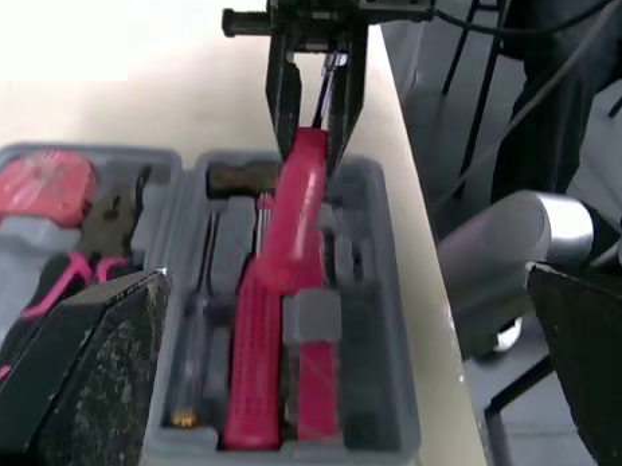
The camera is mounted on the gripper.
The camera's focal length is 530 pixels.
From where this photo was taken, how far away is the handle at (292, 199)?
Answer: About 23.7 centimetres from the camera.
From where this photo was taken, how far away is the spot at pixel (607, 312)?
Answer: About 7.9 centimetres from the camera.
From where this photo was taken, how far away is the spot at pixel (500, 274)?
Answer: About 41.9 centimetres from the camera.
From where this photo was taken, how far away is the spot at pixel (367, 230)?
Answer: About 30.6 centimetres from the camera.
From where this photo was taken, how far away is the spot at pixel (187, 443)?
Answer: About 21.4 centimetres from the camera.
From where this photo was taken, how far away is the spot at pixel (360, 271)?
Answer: About 28.3 centimetres from the camera.
